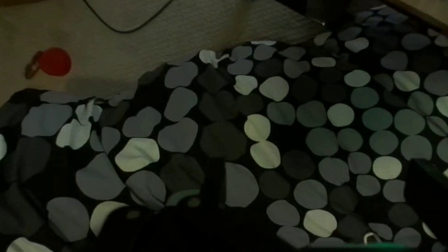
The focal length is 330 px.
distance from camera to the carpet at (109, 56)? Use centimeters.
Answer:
roughly 147.2 cm
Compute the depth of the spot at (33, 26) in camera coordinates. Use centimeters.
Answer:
roughly 152.7 cm
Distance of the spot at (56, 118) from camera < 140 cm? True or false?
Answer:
true
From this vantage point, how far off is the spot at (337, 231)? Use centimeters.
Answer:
roughly 54.8 cm
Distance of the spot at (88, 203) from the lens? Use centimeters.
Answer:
roughly 63.9 cm
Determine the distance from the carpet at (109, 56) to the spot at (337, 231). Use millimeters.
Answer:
roughly 1237 mm
